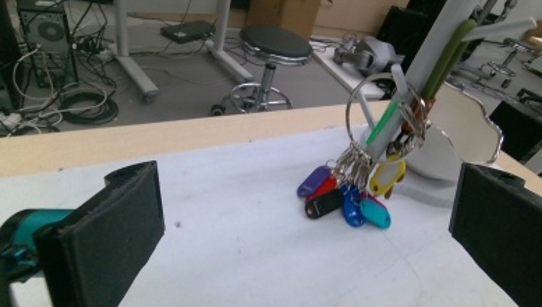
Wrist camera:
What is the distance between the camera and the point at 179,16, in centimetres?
Approx. 219.1 centimetres.

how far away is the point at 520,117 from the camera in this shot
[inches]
Approx. 68.0 inches.

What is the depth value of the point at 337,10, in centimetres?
Approx. 282.7 centimetres.

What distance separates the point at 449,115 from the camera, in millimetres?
Approx. 419 millimetres.

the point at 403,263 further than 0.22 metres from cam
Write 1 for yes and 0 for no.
1

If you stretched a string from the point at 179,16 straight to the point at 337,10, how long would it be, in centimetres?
Approx. 147.8 centimetres.

